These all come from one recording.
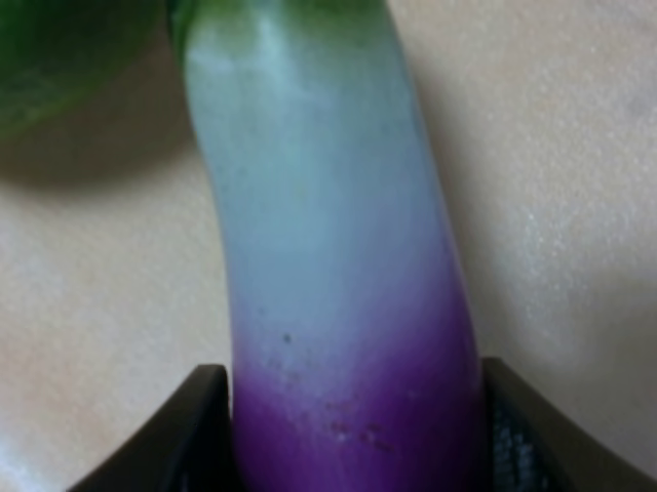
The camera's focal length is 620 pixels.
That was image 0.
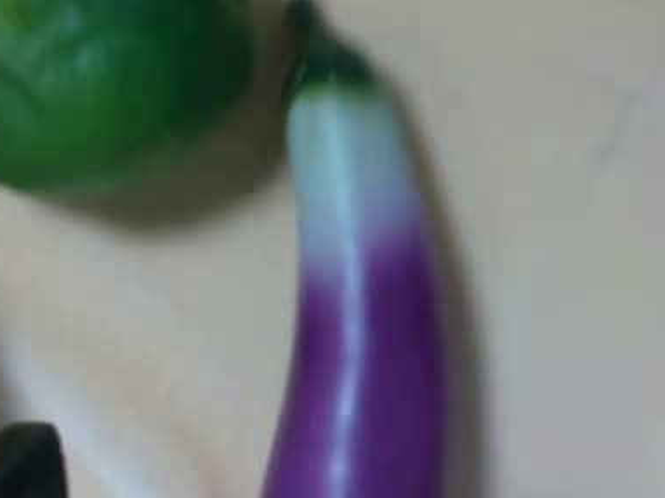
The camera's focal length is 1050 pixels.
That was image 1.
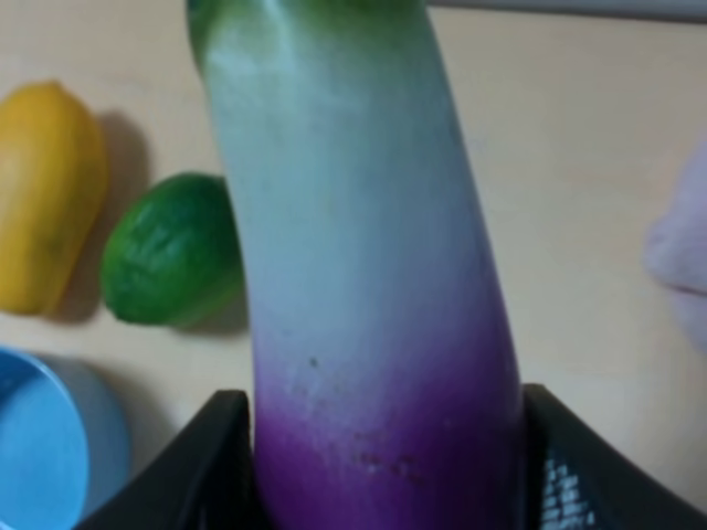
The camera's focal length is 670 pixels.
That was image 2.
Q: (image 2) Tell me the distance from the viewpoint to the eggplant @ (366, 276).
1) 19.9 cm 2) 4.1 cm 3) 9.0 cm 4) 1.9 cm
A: 3)
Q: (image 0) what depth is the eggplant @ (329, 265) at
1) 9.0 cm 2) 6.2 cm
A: 1)
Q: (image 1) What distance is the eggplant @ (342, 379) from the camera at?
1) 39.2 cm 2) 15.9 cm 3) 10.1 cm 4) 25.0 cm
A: 4)
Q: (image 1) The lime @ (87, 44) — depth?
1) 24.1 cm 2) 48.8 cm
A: 1)
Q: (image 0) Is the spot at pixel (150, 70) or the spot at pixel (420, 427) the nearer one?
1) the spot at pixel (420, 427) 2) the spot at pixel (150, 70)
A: 1)
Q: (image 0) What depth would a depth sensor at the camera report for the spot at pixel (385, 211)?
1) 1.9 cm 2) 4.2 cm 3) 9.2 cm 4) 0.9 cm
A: 3)
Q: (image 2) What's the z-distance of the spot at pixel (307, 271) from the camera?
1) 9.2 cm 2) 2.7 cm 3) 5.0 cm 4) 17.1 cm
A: 1)
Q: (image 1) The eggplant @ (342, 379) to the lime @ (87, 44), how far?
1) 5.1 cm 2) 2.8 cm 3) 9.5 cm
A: 3)
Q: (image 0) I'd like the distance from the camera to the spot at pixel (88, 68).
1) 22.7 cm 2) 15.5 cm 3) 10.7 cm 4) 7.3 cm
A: 3)
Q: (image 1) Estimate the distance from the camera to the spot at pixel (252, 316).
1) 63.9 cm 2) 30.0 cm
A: 2)
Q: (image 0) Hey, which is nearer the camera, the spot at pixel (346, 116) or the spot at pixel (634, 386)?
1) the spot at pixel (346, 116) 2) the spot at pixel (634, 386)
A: 1)
